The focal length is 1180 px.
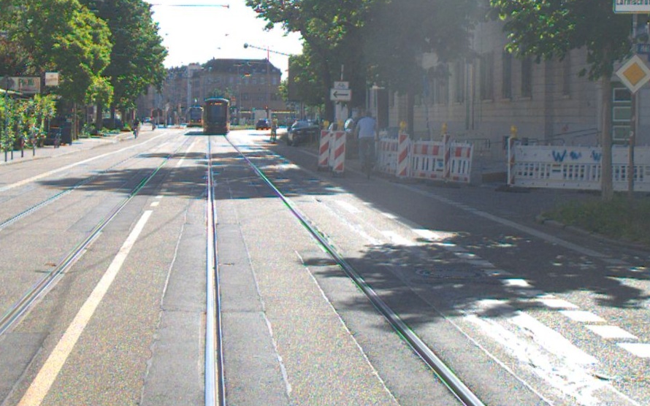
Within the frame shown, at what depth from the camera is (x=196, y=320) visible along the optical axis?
30.1 ft

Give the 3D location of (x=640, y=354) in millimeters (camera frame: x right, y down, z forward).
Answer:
(2106, 957, 8148)

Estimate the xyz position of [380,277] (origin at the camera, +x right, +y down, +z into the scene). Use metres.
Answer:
(0.54, 0.71, 11.86)

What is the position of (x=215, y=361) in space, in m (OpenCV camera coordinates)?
(-0.73, 1.00, 7.88)

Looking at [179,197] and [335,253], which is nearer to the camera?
[335,253]

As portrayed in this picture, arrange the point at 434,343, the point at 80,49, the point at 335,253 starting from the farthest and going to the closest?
1. the point at 80,49
2. the point at 335,253
3. the point at 434,343

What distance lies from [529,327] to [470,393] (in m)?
2.25

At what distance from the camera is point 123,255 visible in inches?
523

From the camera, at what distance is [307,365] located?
7.57m

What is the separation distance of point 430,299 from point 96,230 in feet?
23.1

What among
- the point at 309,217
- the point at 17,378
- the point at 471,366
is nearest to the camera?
the point at 17,378

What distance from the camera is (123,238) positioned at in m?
15.1

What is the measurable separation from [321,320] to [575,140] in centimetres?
2675

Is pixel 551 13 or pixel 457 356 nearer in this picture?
pixel 457 356

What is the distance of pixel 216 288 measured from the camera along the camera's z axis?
11099mm

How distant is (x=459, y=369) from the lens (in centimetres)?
748

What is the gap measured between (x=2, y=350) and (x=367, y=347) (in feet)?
8.18

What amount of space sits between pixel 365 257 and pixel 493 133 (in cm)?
3044

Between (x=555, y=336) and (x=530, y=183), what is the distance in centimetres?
2019

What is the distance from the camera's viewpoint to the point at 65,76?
73.9 metres

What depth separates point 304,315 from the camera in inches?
370

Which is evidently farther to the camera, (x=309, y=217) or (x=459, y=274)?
(x=309, y=217)

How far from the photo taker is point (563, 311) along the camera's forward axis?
986cm
